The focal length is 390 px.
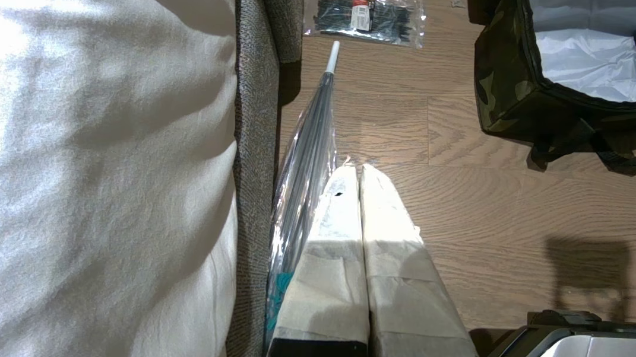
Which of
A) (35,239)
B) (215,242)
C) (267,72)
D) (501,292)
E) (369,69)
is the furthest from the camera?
(369,69)

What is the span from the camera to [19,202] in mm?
125

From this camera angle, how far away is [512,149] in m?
0.68

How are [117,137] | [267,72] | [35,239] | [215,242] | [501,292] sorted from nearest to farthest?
1. [35,239]
2. [117,137]
3. [215,242]
4. [267,72]
5. [501,292]

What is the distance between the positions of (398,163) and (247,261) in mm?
374

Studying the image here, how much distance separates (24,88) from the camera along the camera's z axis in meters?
0.13

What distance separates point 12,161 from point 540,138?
715mm

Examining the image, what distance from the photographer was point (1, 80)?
0.409 ft

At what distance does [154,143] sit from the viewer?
0.20 m

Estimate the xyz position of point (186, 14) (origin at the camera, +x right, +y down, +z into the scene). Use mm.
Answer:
(-81, -100, 241)

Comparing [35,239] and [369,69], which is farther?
[369,69]

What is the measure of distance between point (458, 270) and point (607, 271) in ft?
0.81

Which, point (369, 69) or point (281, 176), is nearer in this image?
point (281, 176)

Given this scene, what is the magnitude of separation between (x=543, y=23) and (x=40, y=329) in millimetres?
814

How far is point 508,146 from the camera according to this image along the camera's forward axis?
2.220ft

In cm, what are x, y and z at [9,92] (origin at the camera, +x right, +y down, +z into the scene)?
(-10.0, -2.8, 12.6)

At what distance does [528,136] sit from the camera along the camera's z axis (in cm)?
65.7

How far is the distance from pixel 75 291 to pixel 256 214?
276 millimetres

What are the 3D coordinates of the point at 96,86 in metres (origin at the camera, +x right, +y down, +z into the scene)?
(-0.090, -0.037, 0.158)

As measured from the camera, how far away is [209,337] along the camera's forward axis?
0.25m

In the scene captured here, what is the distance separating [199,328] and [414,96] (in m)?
0.58

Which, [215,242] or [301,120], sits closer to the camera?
[215,242]

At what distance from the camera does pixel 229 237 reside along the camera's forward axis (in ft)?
0.98
